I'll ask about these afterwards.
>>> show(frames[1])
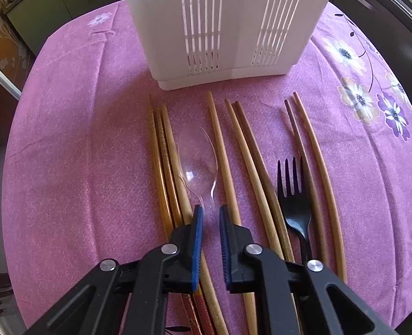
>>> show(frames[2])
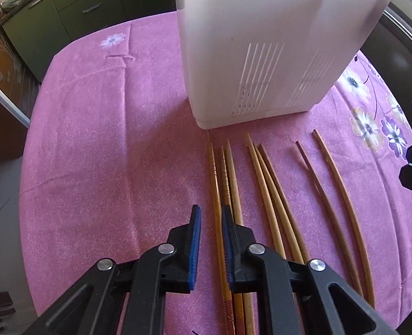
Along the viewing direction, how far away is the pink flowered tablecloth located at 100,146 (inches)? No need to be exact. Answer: 7
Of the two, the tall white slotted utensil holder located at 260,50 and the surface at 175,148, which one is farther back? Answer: surface at 175,148
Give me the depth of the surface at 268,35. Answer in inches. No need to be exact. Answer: 3
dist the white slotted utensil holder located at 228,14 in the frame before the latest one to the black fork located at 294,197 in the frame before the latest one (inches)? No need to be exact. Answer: 5
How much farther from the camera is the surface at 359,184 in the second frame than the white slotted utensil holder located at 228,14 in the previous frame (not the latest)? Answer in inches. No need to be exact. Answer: 3
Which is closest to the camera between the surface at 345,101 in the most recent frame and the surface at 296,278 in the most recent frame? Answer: surface at 296,278 in the most recent frame
